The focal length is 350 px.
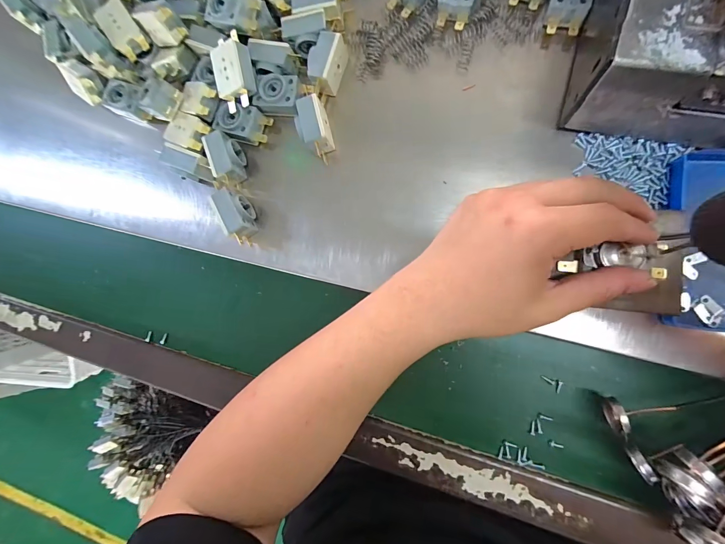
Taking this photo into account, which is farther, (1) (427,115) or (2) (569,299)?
(1) (427,115)

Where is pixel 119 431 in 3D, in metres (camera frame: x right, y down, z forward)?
(-0.537, 0.352, 0.771)

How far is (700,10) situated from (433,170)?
158 mm

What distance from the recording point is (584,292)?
196mm

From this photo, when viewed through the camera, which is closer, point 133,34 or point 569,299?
point 569,299

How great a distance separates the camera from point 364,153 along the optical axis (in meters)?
0.29

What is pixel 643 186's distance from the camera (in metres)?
0.24

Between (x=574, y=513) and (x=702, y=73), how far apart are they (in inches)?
11.29

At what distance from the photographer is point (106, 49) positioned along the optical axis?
0.948ft

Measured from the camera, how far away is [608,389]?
254mm

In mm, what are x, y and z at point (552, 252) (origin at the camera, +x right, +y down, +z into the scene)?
(97, -10, 178)

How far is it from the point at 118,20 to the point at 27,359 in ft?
4.57

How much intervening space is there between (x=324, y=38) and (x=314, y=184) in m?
0.11

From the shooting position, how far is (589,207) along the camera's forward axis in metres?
0.18

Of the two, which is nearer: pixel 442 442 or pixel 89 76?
pixel 442 442

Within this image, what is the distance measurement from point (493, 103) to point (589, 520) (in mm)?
316

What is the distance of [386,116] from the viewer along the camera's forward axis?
0.29 meters

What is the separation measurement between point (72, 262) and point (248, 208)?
1.717 feet

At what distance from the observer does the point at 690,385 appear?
9.23 inches

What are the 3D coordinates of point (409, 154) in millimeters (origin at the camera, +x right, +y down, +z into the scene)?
(38, -95, 282)

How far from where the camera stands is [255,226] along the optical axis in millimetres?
298

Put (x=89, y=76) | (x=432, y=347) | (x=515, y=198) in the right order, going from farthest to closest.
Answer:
1. (x=89, y=76)
2. (x=432, y=347)
3. (x=515, y=198)

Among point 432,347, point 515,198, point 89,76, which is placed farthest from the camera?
point 89,76
